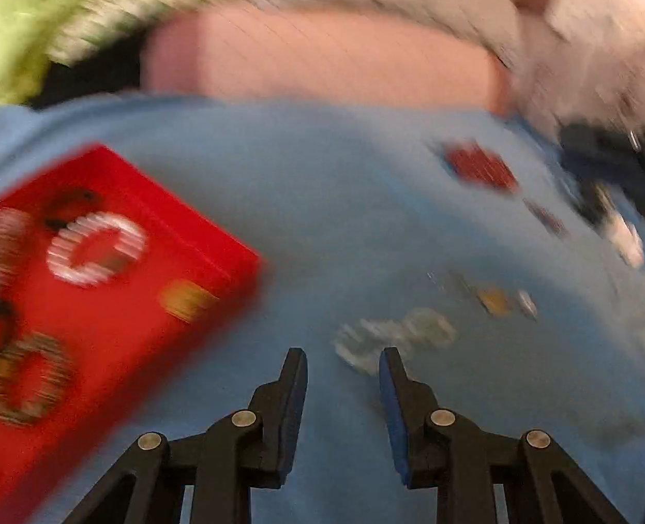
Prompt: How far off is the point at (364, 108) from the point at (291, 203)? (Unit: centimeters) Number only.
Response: 33.4

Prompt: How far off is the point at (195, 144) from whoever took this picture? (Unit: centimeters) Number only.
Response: 32.0

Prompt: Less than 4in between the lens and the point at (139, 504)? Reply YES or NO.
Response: YES.

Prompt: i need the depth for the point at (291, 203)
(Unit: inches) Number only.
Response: 10.4

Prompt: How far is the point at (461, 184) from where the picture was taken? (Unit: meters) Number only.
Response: 0.342

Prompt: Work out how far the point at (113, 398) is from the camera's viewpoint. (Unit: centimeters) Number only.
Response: 10.8

